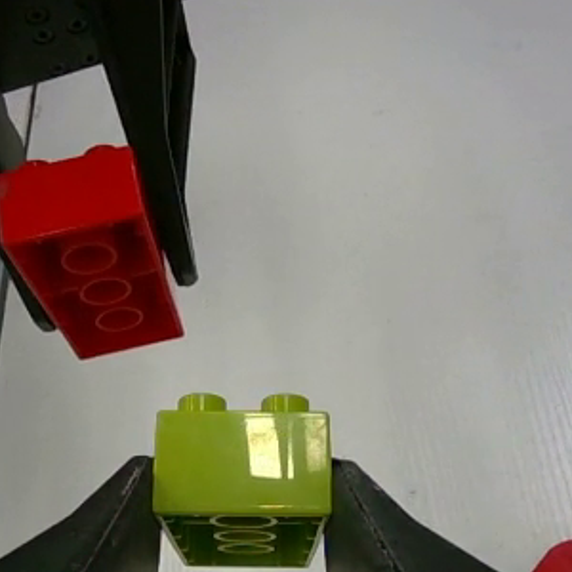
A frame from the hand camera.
Which of the lime green lego at pixel column 241, row 475 or the red lego at pixel column 77, row 233 would come nearer the other if slid rightward in the camera's view? Format: JSON
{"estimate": "the red lego"}

If this picture were rotated 180 degrees, would the lime green lego at pixel column 241, row 475 end up to the left or right of the red lego at pixel column 77, row 233? Format: JSON
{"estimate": "left"}

If paint floods the photo upward from the bottom, does the red lego at pixel column 77, row 233 stay clear of it longer than the lime green lego at pixel column 241, row 475? Format: JSON
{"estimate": "yes"}

